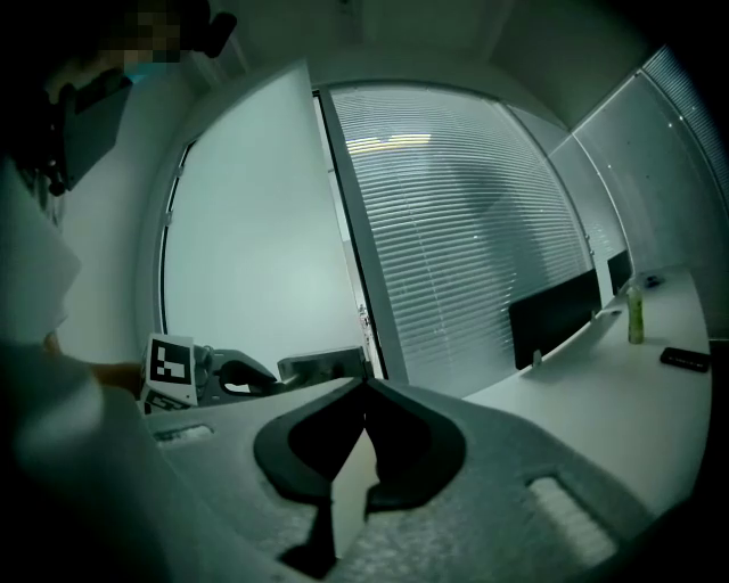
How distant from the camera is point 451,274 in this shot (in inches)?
19.85

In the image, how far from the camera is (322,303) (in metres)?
0.489

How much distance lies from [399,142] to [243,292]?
802 millimetres

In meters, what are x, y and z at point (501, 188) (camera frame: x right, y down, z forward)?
(0.568, -0.424, 0.547)

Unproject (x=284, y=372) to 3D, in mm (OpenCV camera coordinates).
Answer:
(-143, 146, 266)

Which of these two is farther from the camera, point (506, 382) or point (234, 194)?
point (234, 194)

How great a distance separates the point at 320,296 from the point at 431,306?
12.93 inches

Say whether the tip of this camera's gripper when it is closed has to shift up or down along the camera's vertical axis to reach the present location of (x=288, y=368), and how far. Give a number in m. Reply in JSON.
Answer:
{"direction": "down", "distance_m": 0.082}

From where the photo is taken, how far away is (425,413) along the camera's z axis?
0.063 metres

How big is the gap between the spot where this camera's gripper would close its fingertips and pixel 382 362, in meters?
0.400

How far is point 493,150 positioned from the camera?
0.571 meters

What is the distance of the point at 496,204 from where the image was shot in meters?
0.537

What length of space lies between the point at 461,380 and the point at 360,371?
41.9 centimetres

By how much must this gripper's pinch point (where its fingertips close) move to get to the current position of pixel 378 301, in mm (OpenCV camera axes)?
(42, -20, 371)

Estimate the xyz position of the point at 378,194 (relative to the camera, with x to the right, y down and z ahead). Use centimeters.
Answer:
(4.2, -31.8, 52.8)

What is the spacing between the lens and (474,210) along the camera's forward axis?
0.531m

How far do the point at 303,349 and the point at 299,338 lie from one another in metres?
0.033

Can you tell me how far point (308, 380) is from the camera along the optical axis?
0.254 metres

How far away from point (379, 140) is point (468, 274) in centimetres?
61.5

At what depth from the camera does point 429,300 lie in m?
0.494

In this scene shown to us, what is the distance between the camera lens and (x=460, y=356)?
475mm

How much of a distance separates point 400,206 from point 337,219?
0.683ft

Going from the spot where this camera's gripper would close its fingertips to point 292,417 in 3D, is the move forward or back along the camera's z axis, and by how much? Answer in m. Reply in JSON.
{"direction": "back", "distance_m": 0.048}
